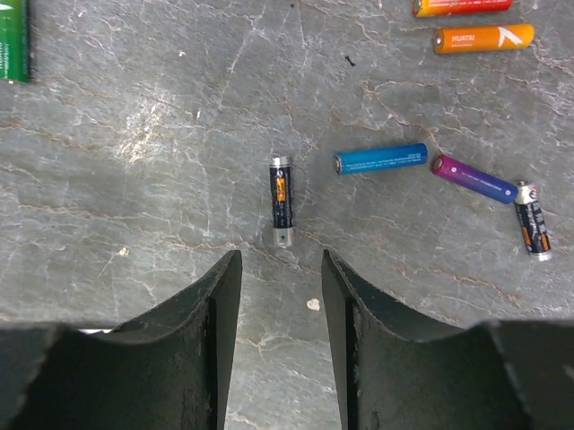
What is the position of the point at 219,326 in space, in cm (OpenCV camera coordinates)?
(-1.9, 3.1, 9.9)

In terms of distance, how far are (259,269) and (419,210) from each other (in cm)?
8.6

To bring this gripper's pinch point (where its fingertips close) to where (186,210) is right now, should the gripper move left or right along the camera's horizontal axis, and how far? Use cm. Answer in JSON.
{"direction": "left", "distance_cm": 4.5}

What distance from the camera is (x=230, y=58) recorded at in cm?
15.7

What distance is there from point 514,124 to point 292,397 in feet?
0.602

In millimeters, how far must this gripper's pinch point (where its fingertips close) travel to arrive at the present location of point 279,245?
18

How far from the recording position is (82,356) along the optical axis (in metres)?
0.039

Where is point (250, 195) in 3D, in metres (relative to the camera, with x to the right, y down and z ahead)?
(-0.017, -0.010, 0.169)

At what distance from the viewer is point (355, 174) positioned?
17.2 centimetres

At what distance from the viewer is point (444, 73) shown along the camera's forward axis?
0.546ft

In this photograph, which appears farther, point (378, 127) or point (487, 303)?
point (487, 303)

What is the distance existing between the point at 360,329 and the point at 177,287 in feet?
0.393

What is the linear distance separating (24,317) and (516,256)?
255 mm

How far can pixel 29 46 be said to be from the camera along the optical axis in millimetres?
149

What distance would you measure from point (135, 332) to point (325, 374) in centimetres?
14.6

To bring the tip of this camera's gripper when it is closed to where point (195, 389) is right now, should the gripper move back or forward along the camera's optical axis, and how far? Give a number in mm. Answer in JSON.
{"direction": "back", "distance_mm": 76}

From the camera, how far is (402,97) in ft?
0.547

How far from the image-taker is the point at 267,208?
0.562 ft

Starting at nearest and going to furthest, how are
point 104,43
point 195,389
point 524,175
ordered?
1. point 195,389
2. point 104,43
3. point 524,175

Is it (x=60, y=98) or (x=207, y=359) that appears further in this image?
(x=60, y=98)

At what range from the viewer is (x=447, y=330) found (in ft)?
0.222

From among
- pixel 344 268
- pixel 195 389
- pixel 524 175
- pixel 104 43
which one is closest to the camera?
pixel 195 389

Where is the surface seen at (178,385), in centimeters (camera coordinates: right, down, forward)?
(-1.9, 3.0, 6.2)

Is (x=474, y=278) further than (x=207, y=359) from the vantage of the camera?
Yes

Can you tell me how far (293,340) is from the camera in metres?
0.185

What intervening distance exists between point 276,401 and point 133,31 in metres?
0.197

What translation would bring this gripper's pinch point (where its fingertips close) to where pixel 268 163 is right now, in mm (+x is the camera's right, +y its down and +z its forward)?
(-6, -43, 18)
